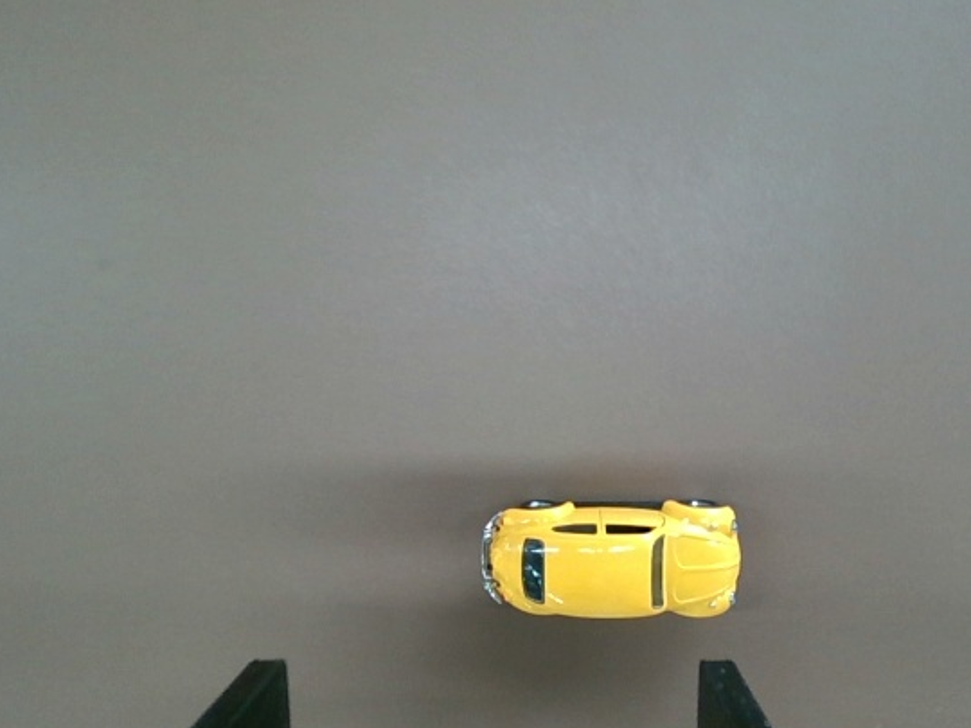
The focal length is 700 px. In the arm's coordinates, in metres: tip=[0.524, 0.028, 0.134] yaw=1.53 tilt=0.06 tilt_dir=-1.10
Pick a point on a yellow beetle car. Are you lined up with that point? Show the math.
Yellow beetle car: pixel (583, 559)
Where the gripper would land: (532, 524)
Gap right in the image ~ 0.021 m
Gap up in the image ~ -0.011 m
Image right, in the arm's axes = (cos(yaw), sin(yaw)) = (cos(1.53), sin(1.53)) = (0.041, 0.999)
Image up, in the arm's axes = (-sin(yaw), cos(yaw)) = (-0.999, 0.041)
Move = gap right * image right + gap up * image up = 0.021 * (0.041, 0.999) + (-0.011) * (-0.999, 0.041) = (0.012, 0.021) m
Goal = tip + move = (0.524, 0.028) + (0.012, 0.021) = (0.536, 0.049) m
Length of the move = sqrt(0.012**2 + 0.021**2) = 0.024 m
Lined up (within 0.02 m)? 0.024 >= 0.02, so no
